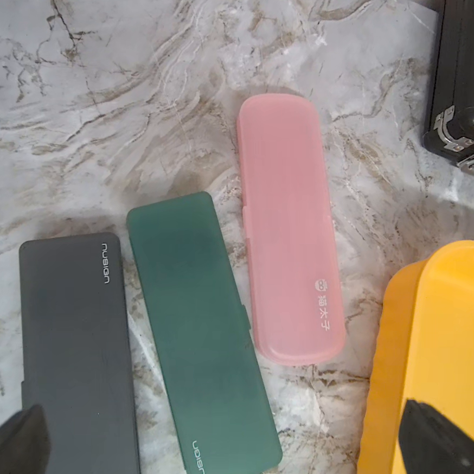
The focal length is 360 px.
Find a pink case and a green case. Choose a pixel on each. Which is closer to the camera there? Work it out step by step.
Pink case: at (289, 230), depth ≈ 30.8 cm
Green case: at (195, 309), depth ≈ 27.2 cm
Depths: 27.2 < 30.8
Answer: green case
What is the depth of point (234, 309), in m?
0.28
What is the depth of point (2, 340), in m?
0.27
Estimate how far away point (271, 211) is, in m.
0.31
